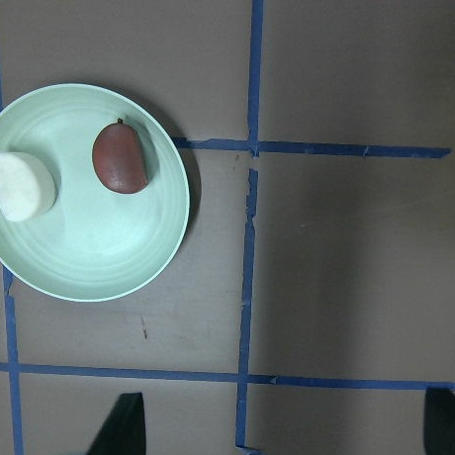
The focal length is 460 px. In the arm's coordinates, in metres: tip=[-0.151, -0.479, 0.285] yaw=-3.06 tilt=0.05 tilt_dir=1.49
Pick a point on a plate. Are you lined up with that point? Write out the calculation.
Plate: pixel (101, 242)
Where the gripper would land: (262, 249)
Error right in the picture ≈ -0.159 m
Error up in the picture ≈ 0.012 m
Picture right, in the arm's axes = (cos(yaw), sin(yaw)) = (cos(-3.06), sin(-3.06)) = (-0.997, -0.082)
Picture up, in the arm's axes = (-sin(yaw), cos(yaw)) = (0.082, -0.997)
Move = error right × picture right + error up × picture up = -0.159 × (-0.997, -0.082) + 0.012 × (0.082, -0.997) = (0.160, 0.001) m
Goal = tip + move = (-0.151, -0.479) + (0.160, 0.001) = (0.009, -0.478) m
Length of the move = √(0.160² + 0.001²) = 0.160 m
Lined up (within 0.02 m)? 0.160 ≥ 0.02, so no
